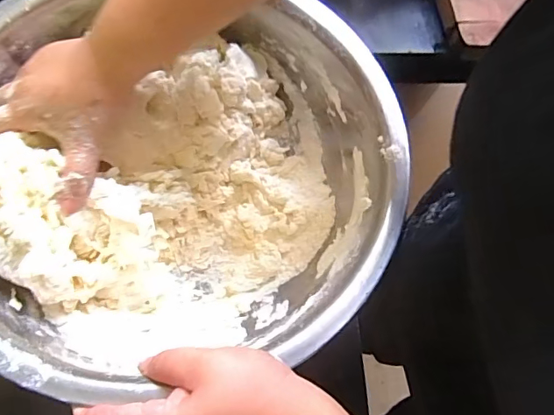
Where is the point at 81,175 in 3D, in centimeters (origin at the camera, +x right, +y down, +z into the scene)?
(-13.9, -2.2, 33.7)

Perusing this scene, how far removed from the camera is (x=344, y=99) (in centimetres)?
39.4

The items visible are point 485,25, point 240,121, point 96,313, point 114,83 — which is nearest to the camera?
point 114,83

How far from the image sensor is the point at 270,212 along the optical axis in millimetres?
427

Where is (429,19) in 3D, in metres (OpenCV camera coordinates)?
(0.153, -0.192, 0.544)

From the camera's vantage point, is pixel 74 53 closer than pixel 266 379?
No

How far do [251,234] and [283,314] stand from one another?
0.245 feet

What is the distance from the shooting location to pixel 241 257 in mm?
414

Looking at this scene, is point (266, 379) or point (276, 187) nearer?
point (266, 379)

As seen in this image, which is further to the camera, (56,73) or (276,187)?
(276,187)

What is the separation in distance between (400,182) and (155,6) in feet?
0.63

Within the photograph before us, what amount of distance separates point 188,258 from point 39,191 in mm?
131

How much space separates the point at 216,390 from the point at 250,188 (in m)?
0.21

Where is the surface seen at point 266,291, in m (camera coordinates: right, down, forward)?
(-0.010, 0.069, 0.398)

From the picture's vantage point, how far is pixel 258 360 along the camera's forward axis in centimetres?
26.6

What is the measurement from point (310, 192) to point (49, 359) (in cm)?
24.8

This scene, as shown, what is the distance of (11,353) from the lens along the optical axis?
0.27 meters

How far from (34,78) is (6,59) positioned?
0.212 feet

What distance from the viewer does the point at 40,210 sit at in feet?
1.11

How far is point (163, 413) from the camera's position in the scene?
0.24m

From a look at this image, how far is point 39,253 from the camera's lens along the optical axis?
32.7cm

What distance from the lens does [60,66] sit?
335 mm

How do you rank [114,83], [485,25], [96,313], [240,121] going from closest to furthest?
[114,83]
[96,313]
[240,121]
[485,25]
